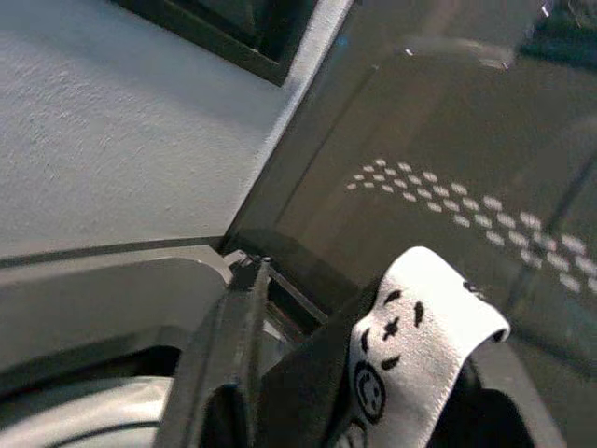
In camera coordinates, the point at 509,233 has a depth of 239mm.
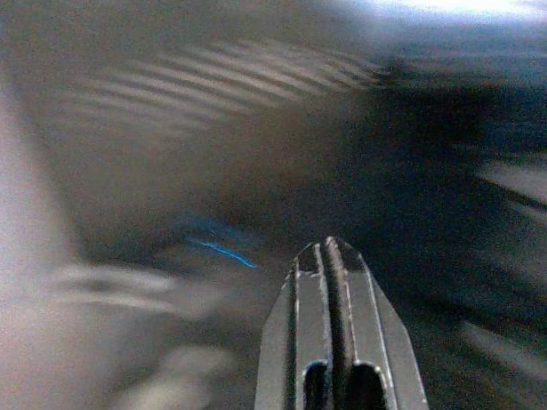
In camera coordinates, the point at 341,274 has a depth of 84mm.
